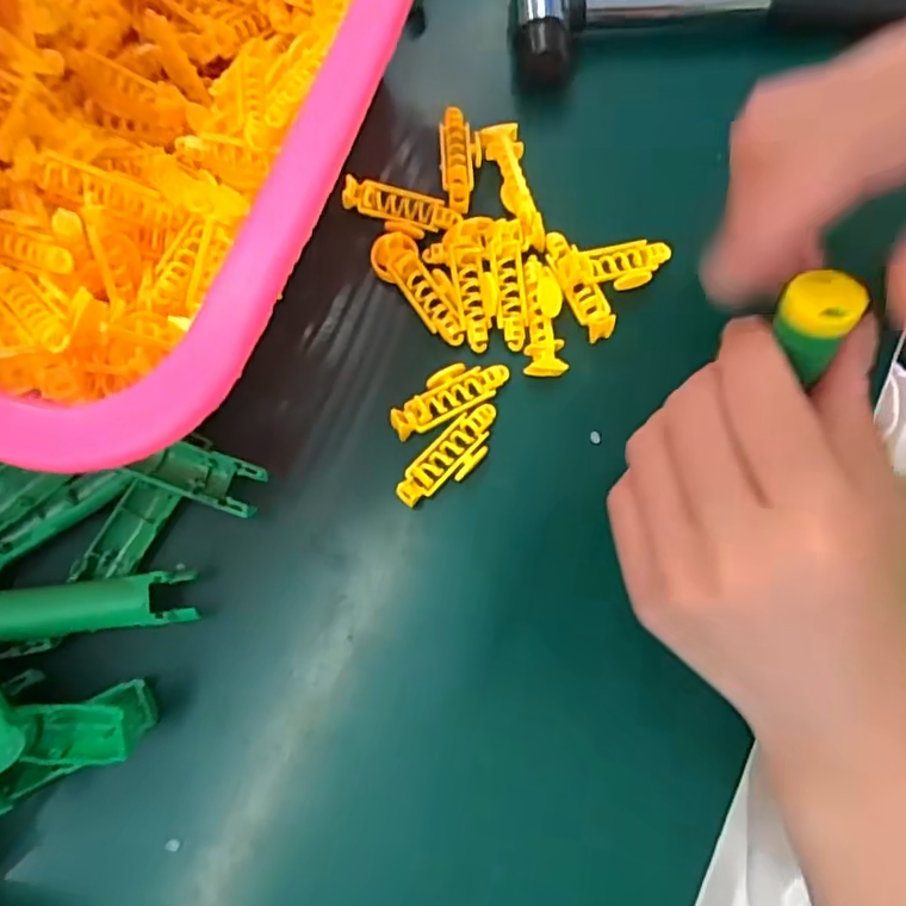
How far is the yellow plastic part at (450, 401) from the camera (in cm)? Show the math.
Endpoints: (391, 424), (505, 365)
Real span ≈ 4.9 cm
Span in pixels = √((505 - 391)² + (424 - 365)²) = 128 px
Focal length ≈ 660 px
Distance from the camera = focal length · real span / span in pixels = 660 · 4.9 / 128 = 25.3 cm
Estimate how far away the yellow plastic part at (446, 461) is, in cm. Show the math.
Endpoints: (401, 501), (496, 408)
Real span ≈ 5.0 cm
Span in pixels = √((496 - 401)² + (501 - 408)²) = 133 px
Distance from the camera = focal length · real span / span in pixels = 660 · 5.0 / 133 = 24.8 cm
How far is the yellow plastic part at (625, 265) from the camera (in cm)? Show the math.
Endpoints: (591, 272), (671, 256)
Real span ≈ 3.3 cm
Span in pixels = √((671 - 591)² + (272 - 256)²) = 82 px
Distance from the camera = focal length · real span / span in pixels = 660 · 3.3 / 82 = 26.6 cm
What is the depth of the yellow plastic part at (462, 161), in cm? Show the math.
Endpoints: (458, 107), (462, 214)
Real span ≈ 4.5 cm
Span in pixels = √((462 - 458)² + (214 - 107)²) = 107 px
Distance from the camera = focal length · real span / span in pixels = 660 · 4.5 / 107 = 27.8 cm
